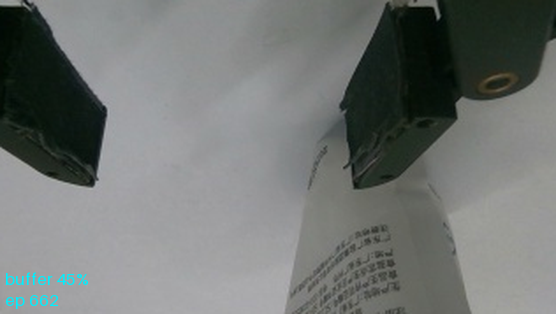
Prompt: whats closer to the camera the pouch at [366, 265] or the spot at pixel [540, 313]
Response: the pouch at [366, 265]

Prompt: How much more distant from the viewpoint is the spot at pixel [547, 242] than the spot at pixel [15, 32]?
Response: 10.2 cm

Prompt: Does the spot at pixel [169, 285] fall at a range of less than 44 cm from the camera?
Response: yes

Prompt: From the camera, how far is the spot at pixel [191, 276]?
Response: 22.0 cm

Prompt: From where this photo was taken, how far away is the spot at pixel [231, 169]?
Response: 16.6 cm

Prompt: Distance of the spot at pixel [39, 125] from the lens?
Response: 7.5 cm

